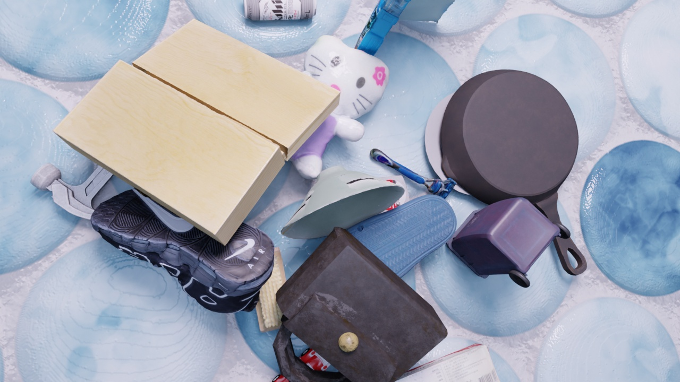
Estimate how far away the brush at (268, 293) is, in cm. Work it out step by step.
Opposite edges: (276, 247), (266, 332)
Physical size parallel to the image plane ~ 12.2 cm
Apparent size = sqrt((276 - 266)**2 + (332 - 247)**2) = 86 px
Focal length ~ 490 px
Depth = focal length * physical size / apparent size = 490 * 12.2 / 86 = 69.5 cm
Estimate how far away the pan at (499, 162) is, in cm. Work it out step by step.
Opposite edges: (553, 86), (565, 269)
Physical size parallel to the image plane ~ 28.8 cm
Apparent size = sqrt((565 - 553)**2 + (269 - 86)**2) = 183 px
Depth = focal length * physical size / apparent size = 490 * 28.8 / 183 = 77.1 cm
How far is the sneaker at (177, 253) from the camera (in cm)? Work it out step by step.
Opposite edges: (100, 203), (263, 284)
Physical size parallel to the image plane ~ 24.1 cm
Apparent size = sqrt((263 - 100)**2 + (284 - 203)**2) = 182 px
Depth = focal length * physical size / apparent size = 490 * 24.1 / 182 = 64.9 cm
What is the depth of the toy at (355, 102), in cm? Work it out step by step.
Opposite edges: (363, 51), (303, 177)
Physical size parallel to the image plane ~ 20.5 cm
Apparent size = sqrt((363 - 303)**2 + (177 - 51)**2) = 140 px
Depth = focal length * physical size / apparent size = 490 * 20.5 / 140 = 71.8 cm
